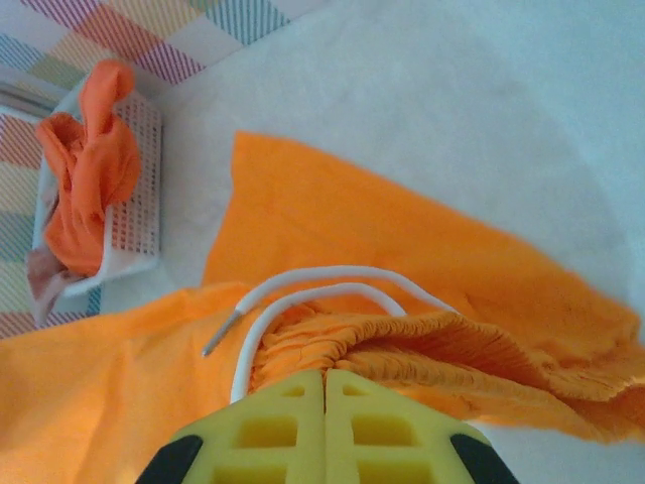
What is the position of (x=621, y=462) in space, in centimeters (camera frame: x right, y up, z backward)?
(20.6, -14.8, -26.7)

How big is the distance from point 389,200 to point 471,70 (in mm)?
142

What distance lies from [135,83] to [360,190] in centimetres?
48.9

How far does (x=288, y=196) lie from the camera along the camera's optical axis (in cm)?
47.1

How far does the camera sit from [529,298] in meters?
0.303

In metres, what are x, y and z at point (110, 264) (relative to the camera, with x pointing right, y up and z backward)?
(-0.277, -0.028, -0.526)

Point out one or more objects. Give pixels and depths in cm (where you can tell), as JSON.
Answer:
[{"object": "basket", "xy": [137, 242], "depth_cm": 57.9}, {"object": "smooth white cord", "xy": [303, 274]}]

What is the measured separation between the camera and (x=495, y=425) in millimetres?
315

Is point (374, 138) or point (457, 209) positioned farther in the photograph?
point (374, 138)

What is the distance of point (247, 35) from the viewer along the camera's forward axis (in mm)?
550

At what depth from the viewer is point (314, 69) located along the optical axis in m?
0.486

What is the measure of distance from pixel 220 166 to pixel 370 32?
0.268 meters

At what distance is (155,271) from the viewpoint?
63.0cm

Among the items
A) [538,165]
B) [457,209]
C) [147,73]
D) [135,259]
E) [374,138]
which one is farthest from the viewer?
[147,73]

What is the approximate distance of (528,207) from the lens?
1.060 ft

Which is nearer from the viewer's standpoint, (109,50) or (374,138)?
(374,138)

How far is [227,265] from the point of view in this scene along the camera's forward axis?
0.526 meters

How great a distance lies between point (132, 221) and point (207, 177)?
0.125 m
